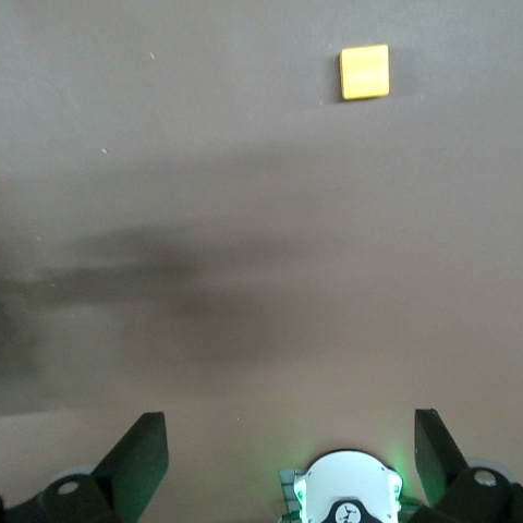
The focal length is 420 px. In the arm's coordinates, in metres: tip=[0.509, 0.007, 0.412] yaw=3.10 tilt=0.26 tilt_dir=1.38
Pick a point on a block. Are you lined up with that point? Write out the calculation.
Block: at (365, 72)
Where the gripper would land: (318, 193)
Error right in the picture ≈ 0.054 m
Error up in the picture ≈ 0.142 m
Picture right, in the arm's axes = (cos(yaw), sin(yaw)) = (cos(3.10), sin(3.10)) = (-0.999, 0.042)
Picture up, in the arm's axes = (-sin(yaw), cos(yaw)) = (-0.042, -0.999)
Move = error right × picture right + error up × picture up = 0.054 × (-0.999, 0.042) + 0.142 × (-0.042, -0.999) = (-0.060, -0.140) m
Target = tip + move = (0.509, 0.007) + (-0.060, -0.140) = (0.449, -0.133) m
Distance to move = √((-0.060)² + (-0.140)²) = 0.152 m
Lined up (within 0.02 m)? 0.152 ≥ 0.02, so no
